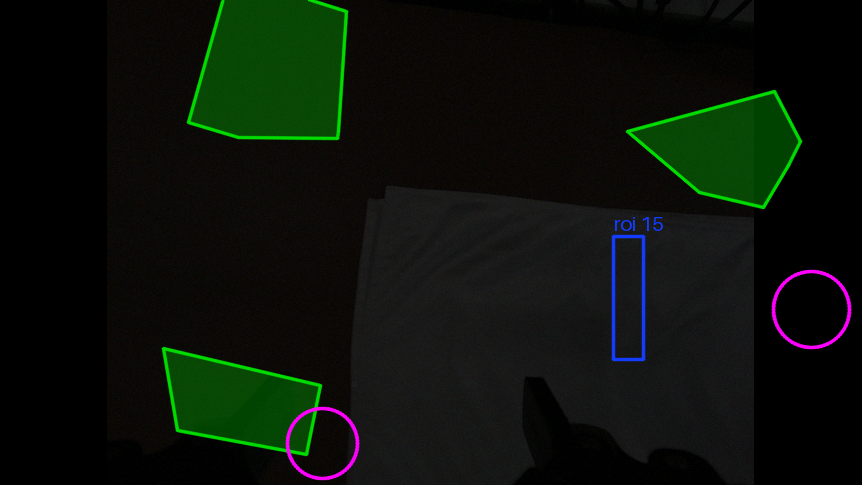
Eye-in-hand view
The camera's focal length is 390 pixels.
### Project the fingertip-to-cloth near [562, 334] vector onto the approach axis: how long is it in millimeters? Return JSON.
{"estimate_mm": 253}

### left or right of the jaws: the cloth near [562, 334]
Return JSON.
{"estimate": "right"}

